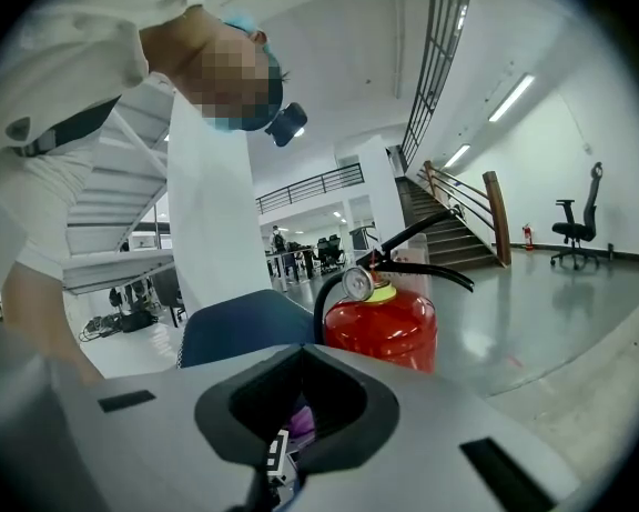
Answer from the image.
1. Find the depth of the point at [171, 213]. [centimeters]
About 44.3 cm.
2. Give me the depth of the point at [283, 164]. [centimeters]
The depth is 557.0 cm.
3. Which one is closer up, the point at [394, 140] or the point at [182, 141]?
The point at [182, 141] sits closer.
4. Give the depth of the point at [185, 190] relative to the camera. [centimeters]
Around 41.9 cm.
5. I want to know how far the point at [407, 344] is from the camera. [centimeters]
Estimated at 14.1 cm.
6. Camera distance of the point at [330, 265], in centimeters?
463.6 cm from the camera.
